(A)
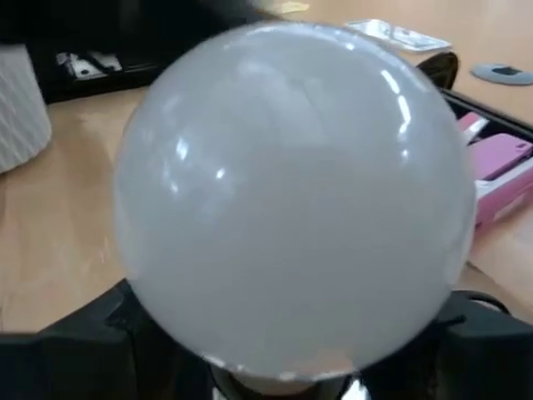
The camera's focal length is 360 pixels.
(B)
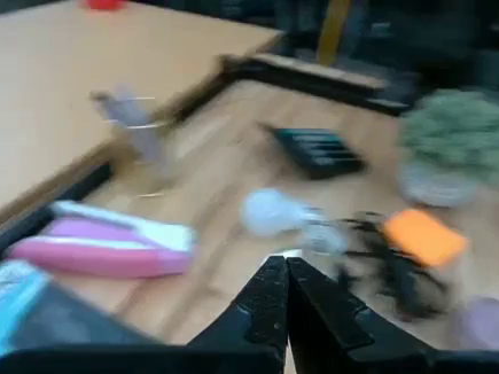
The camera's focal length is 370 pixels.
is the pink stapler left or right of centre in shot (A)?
right
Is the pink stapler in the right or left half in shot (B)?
left
